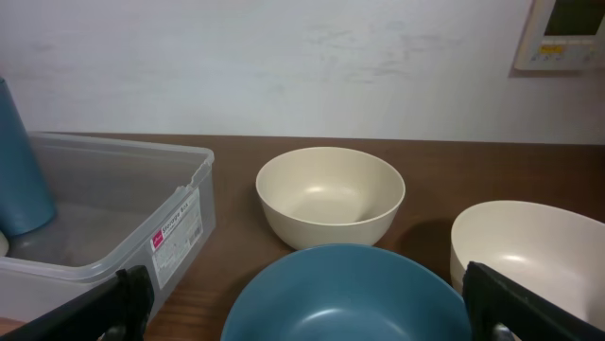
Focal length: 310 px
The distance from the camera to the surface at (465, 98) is 58.1 cm.
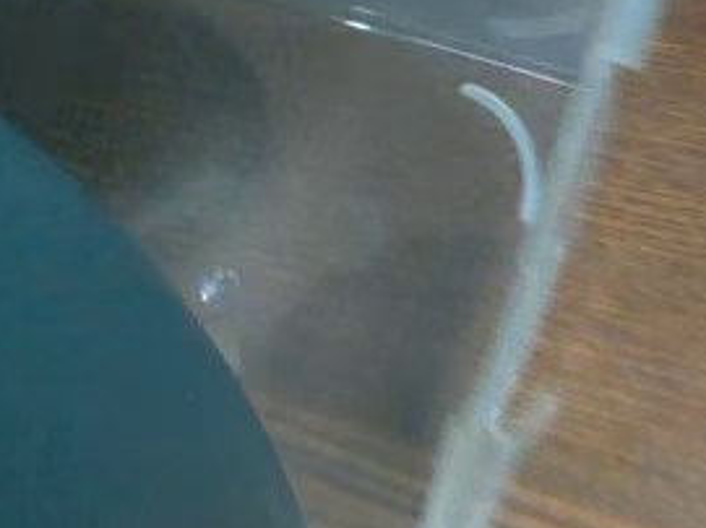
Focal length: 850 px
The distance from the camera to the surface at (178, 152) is 25.0 cm.
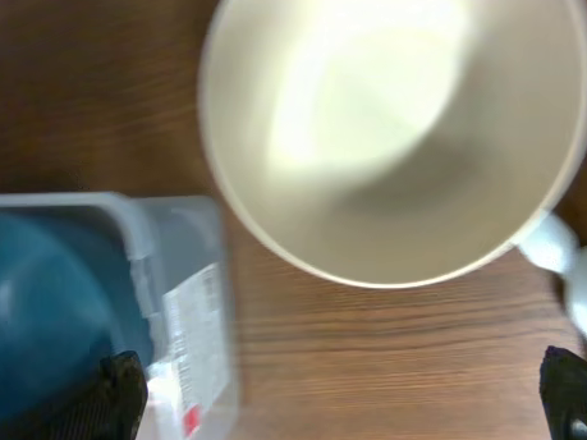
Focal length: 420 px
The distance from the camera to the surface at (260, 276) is 28.3 cm.
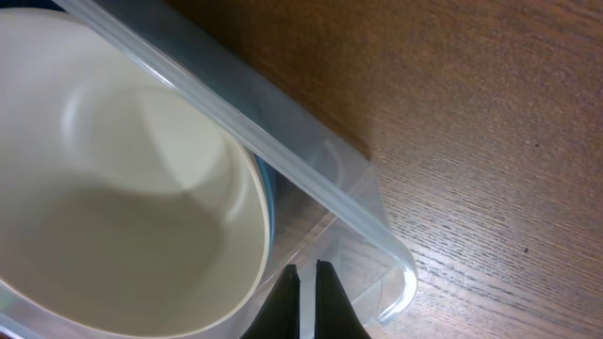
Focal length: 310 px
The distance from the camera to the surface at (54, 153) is 19.0 cm.
